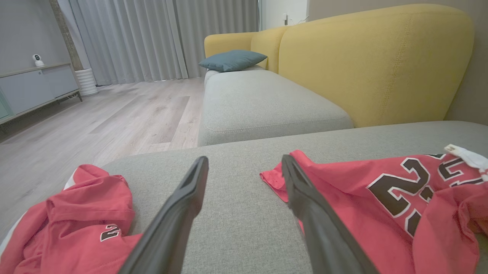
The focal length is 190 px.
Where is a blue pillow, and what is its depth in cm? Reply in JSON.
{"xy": [232, 60], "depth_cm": 161.0}
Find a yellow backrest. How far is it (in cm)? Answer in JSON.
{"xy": [373, 60], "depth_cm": 60.3}
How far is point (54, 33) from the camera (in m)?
2.36
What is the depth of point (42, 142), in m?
1.40
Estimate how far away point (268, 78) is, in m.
1.21
